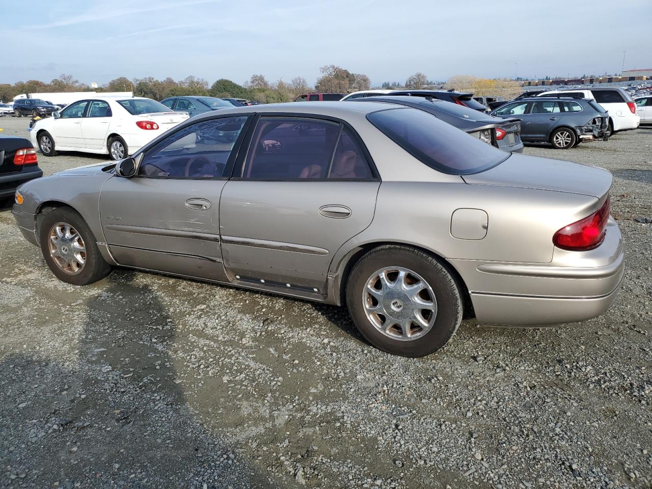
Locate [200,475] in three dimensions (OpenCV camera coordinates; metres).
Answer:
(-0.57, 1.06, 2.31)

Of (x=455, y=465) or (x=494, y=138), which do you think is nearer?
(x=455, y=465)

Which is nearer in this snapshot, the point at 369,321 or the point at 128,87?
the point at 369,321

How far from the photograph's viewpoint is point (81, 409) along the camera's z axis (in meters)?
2.79

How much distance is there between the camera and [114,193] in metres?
4.13

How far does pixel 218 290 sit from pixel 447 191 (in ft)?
7.56

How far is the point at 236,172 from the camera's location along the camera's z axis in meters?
3.67

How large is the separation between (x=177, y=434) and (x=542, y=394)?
6.57 ft

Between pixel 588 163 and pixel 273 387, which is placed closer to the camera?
pixel 273 387

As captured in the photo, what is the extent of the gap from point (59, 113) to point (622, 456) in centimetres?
1375

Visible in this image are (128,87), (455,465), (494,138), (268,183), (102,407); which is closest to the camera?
(455,465)

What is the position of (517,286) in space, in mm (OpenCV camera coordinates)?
(1085, 238, 2863)

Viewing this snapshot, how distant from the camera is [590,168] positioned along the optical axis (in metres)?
3.52

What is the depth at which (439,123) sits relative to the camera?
3.93 m

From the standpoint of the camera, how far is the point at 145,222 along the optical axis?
399 centimetres

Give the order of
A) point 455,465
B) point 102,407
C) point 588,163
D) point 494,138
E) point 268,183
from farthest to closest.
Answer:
point 588,163, point 494,138, point 268,183, point 102,407, point 455,465

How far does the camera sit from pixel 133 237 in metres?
4.11

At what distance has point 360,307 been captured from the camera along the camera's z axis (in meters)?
3.29

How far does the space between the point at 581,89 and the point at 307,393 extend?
61.9 feet

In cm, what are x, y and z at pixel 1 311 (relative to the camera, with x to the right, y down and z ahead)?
(-261, 54, 406)

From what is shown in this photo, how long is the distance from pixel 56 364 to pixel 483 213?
280 centimetres

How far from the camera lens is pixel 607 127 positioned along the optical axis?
49.0 feet

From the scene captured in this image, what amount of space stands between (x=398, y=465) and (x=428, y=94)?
11724mm
